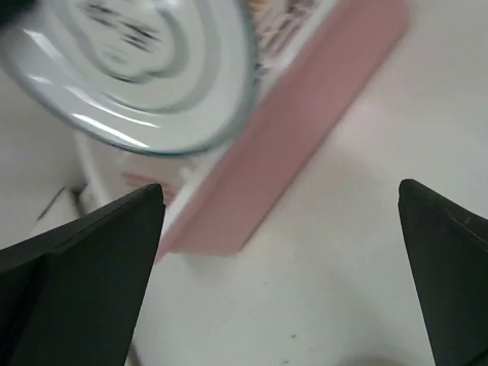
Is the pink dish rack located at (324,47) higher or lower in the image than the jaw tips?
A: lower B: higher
B
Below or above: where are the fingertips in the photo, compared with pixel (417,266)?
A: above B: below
A
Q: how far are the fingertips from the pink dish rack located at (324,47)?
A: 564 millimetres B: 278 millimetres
B
